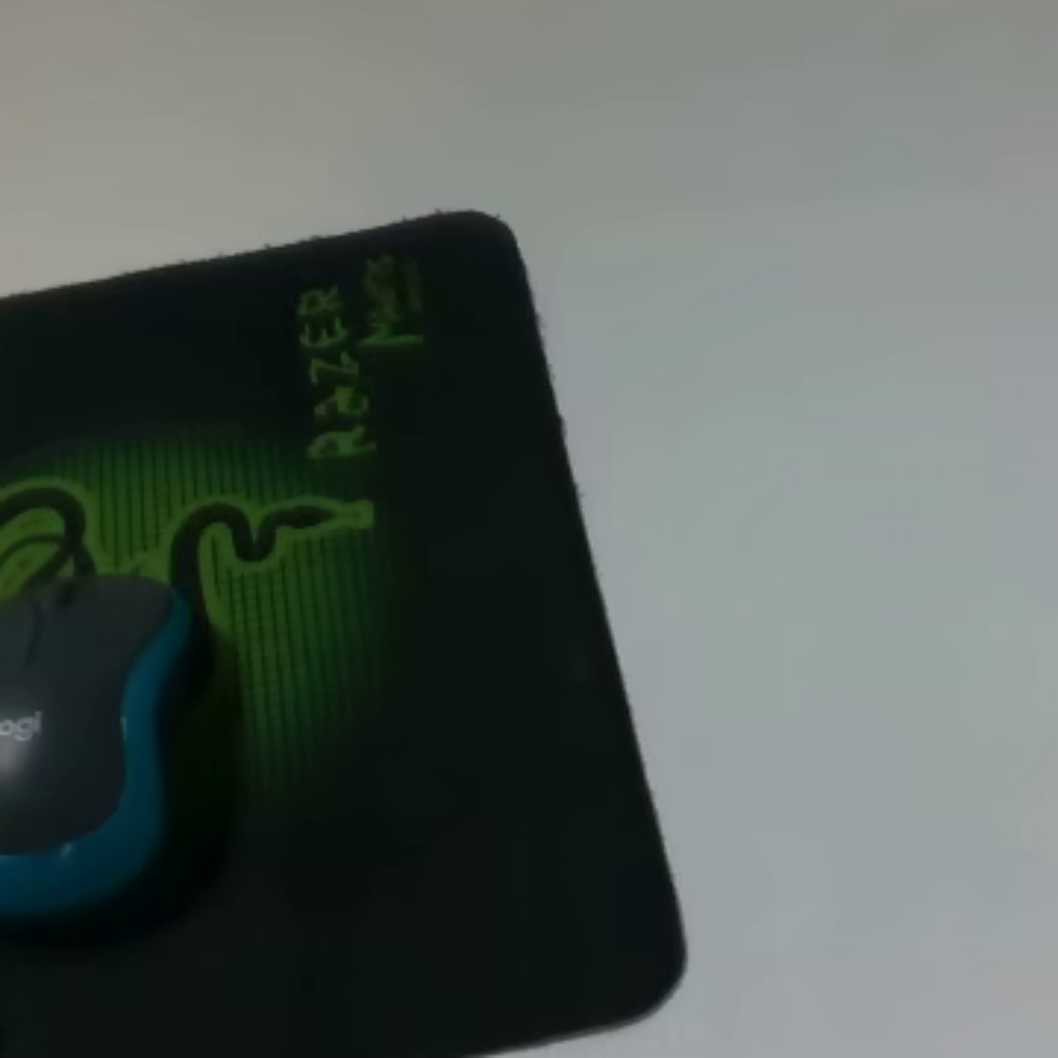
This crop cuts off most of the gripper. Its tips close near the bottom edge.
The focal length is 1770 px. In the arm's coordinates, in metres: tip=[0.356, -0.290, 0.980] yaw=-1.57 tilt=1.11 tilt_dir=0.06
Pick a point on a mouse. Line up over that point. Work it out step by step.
Mouse: at (66, 680)
Spot straight below the gripper: below the image
Error right in the image ~ -0.152 m
Error up in the image ~ 0.195 m
Image right, in the arm's axes = (cos(yaw), sin(yaw)) = (cos(-1.57), sin(-1.57)) = (0.001, -1.000)
Image up, in the arm's axes = (-sin(yaw), cos(yaw)) = (1.000, 0.001)
Move = error right * image right + error up * image up = -0.152 * (0.001, -1.000) + 0.195 * (1.000, 0.001) = (0.195, 0.152) m
New position = tip + move = (0.356, -0.290) + (0.195, 0.152) = (0.551, -0.138) m
Length of the move = sqrt(0.195**2 + 0.152**2) = 0.247 m
Lined up to begin with (within 0.02 m)? 0.247 >= 0.02, so no
